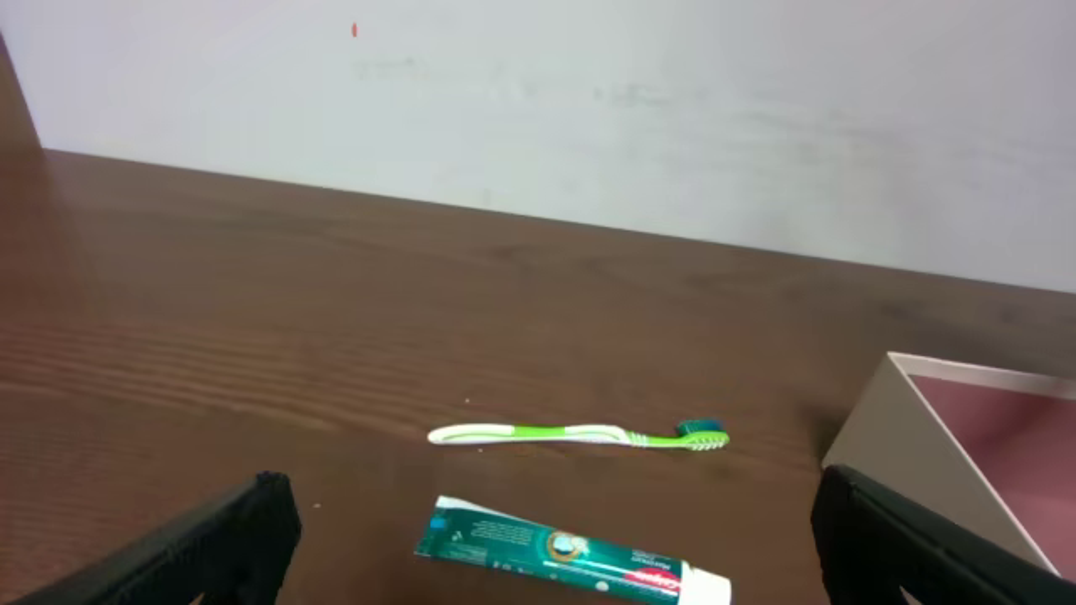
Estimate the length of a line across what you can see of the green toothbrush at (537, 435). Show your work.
Actual size ≈ 18.7 cm
Edges: (429, 435), (727, 435)
Size in pixels = 727 - 429 = 298 px
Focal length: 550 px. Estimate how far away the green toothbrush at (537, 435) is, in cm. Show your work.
Depth = focal length · actual size / size in pixels = 550 · 18.7 / 298 = 34.5 cm
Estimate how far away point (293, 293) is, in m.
0.427
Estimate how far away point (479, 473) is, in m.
0.305
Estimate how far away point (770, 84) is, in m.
0.528
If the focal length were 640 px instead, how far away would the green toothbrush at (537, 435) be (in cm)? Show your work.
Depth = focal length · actual size / size in pixels = 640 · 18.7 / 298 = 40.2 cm
